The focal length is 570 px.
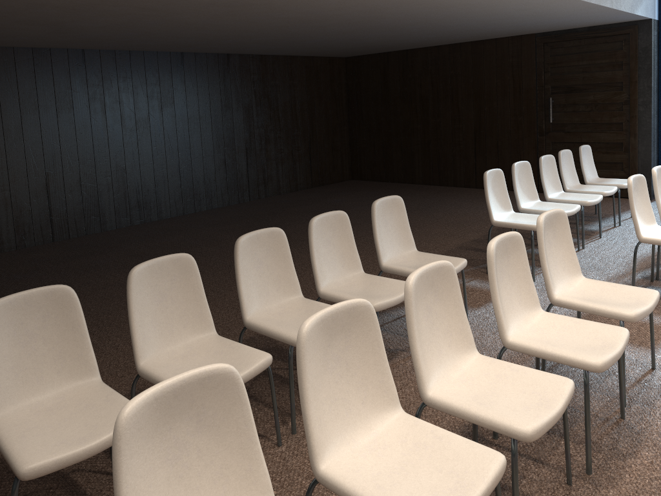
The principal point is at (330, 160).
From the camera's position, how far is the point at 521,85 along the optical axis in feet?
29.0

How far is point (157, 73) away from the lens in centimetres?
826

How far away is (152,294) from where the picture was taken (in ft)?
8.69

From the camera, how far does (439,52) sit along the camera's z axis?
32.1 ft

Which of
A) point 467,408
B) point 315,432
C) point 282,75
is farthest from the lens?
point 282,75

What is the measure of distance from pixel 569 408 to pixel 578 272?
32.1 inches

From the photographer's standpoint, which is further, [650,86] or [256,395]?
[650,86]

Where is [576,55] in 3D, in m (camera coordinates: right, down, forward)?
(3.60, -1.53, 8.26)

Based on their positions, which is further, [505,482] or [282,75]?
[282,75]

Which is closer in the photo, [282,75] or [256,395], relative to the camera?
[256,395]

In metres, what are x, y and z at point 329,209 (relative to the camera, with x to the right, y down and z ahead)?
(-0.01, 0.73, 8.43)

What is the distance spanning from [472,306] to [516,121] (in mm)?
5352

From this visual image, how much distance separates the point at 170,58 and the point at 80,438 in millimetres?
7038

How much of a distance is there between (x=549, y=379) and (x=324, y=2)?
3675mm

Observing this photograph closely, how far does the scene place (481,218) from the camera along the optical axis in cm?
725

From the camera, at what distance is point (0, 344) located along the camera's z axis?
219 cm

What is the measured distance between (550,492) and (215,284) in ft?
11.4

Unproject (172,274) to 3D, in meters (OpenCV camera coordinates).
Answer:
(-0.76, 0.55, 2.73)

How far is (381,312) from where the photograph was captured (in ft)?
13.9

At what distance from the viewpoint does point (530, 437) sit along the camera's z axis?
6.13 ft

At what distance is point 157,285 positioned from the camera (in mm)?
2673

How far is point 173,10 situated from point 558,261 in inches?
146

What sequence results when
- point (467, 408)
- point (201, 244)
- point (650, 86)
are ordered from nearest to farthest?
point (467, 408)
point (201, 244)
point (650, 86)
